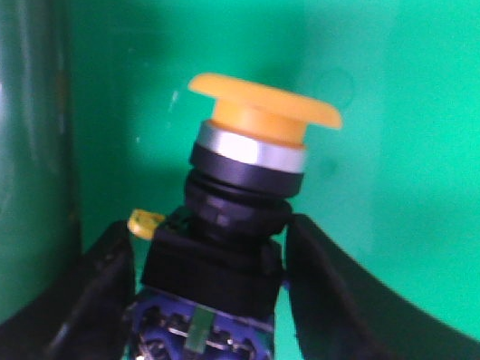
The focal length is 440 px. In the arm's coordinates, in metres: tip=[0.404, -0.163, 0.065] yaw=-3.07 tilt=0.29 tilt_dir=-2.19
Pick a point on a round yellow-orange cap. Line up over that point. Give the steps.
Round yellow-orange cap: at (269, 114)
Spot straight below the gripper: (216, 254)
Gap right in the image ≈ 0.010 m
Gap up in the image ≈ 0.037 m
Image right, in the arm's axes = (cos(yaw), sin(yaw)) = (cos(-3.07), sin(-3.07)) = (-0.997, -0.072)
Image up, in the arm's axes = (-sin(yaw), cos(yaw)) = (0.072, -0.997)
Move = gap right · image right + gap up · image up = 0.010 · (-0.997, -0.072) + 0.037 · (0.072, -0.997) = (-0.007, -0.038) m
New position = tip + move = (0.404, -0.163) + (-0.007, -0.038) = (0.397, -0.201) m
Distance to move = √((-0.007)² + (-0.038)²) = 0.039 m
Already lined up (within 0.02 m)? 0.039 ≥ 0.02, so no
